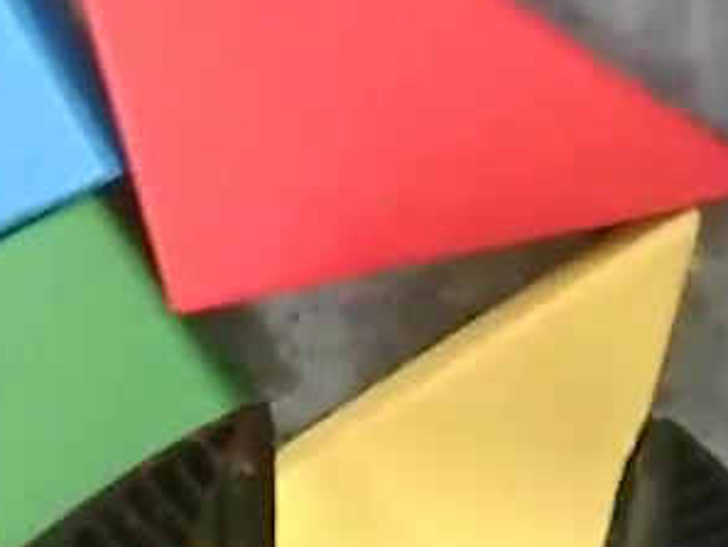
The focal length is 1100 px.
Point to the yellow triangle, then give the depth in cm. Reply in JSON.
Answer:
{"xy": [474, 489], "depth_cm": 13.1}

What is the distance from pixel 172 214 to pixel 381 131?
0.080ft

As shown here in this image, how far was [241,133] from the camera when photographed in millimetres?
117

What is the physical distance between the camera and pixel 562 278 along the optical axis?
0.127 metres

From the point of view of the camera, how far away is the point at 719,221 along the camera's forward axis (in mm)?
130

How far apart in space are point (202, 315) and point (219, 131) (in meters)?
0.028

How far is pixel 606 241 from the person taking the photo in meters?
0.129

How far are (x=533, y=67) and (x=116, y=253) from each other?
50 millimetres

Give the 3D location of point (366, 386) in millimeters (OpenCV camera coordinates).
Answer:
(0, 14, 138)

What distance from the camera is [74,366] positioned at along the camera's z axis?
12.7 centimetres

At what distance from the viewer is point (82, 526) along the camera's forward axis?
10.2cm

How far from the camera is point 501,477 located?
13.0 centimetres

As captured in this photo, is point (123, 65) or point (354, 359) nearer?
point (123, 65)

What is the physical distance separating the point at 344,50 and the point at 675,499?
5.6 centimetres

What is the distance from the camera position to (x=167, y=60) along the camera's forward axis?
11.4cm

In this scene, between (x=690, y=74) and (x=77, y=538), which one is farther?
(x=690, y=74)

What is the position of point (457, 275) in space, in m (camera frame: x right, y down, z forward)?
(0.011, 0.000, 0.133)
